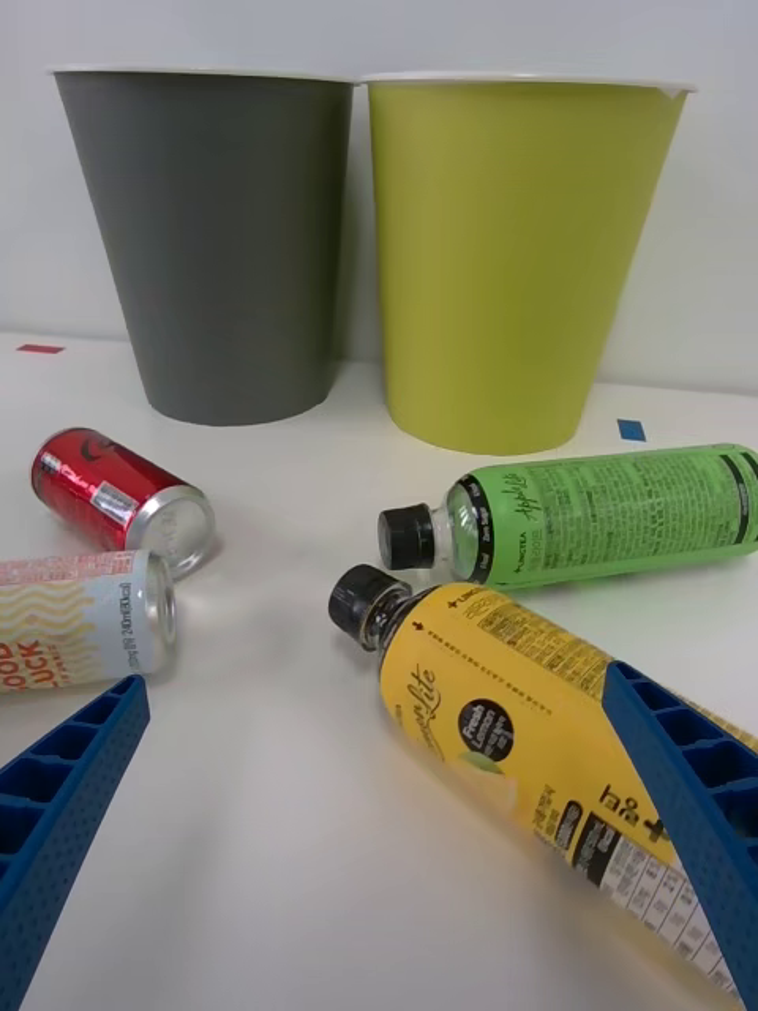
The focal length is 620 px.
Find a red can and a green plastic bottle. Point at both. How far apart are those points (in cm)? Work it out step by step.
Red can: at (111, 496), depth ≈ 31.0 cm
Green plastic bottle: at (588, 517), depth ≈ 29.4 cm
Difference across the image ≈ 23.4 cm
Depth difference = 31.0 − 29.4 = 1.6 cm
Distance = √(difference across the image² + depth difference²) = √(23.4² + 1.6²) = 23.5 cm
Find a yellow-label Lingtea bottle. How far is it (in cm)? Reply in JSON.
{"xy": [525, 714], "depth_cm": 19.0}
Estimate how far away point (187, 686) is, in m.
0.267
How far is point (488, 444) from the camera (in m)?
0.451
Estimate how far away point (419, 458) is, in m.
0.449
